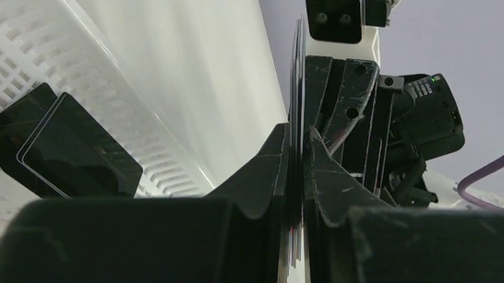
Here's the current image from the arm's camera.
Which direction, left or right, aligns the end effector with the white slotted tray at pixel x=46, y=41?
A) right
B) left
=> B
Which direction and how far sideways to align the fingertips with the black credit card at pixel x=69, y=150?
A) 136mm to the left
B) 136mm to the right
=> A
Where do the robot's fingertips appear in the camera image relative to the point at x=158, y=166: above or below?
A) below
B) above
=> B
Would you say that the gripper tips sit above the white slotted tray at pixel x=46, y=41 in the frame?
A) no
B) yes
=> A
